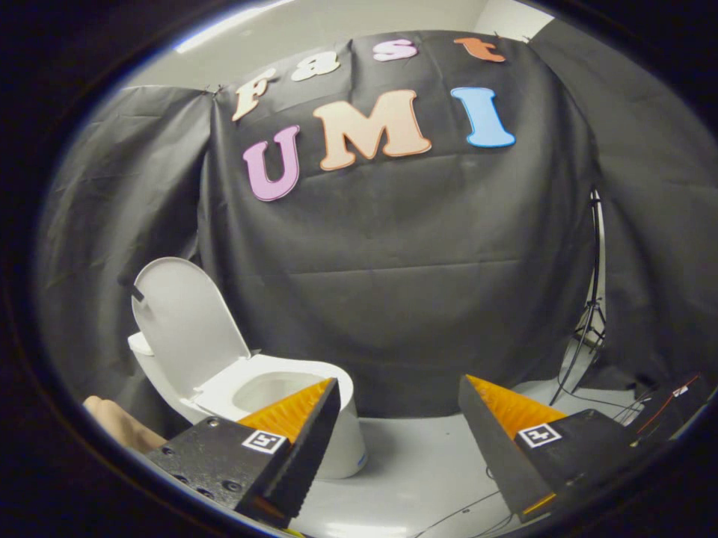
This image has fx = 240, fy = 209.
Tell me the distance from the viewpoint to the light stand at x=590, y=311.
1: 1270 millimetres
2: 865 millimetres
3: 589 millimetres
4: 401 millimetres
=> 3
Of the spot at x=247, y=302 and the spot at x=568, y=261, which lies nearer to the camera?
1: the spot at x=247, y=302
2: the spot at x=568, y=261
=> 2
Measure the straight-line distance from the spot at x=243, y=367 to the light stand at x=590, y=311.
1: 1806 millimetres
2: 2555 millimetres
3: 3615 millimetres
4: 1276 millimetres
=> 4
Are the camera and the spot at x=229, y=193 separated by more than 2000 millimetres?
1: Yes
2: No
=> 2
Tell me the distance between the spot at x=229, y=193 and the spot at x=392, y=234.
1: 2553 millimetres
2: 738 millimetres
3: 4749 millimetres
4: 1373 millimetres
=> 2
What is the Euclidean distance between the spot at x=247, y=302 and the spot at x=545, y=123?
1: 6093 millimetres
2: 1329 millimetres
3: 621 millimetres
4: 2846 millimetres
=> 2
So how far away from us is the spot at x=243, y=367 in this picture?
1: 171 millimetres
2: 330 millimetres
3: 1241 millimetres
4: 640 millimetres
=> 4
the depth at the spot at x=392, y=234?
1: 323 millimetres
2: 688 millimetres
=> 2
